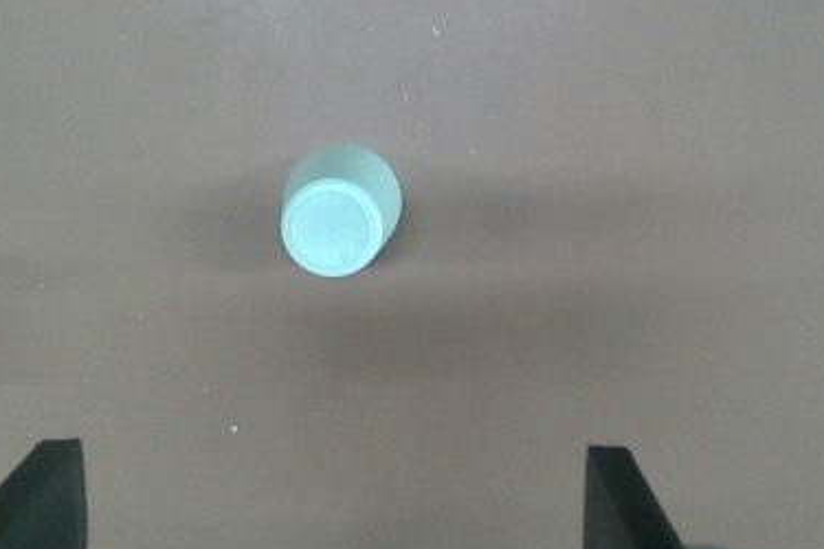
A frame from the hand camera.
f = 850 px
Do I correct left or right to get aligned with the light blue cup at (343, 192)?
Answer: left
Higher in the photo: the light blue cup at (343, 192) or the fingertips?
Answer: the light blue cup at (343, 192)
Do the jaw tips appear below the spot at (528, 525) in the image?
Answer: no
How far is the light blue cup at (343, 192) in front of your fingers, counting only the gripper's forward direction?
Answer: 30.7 cm
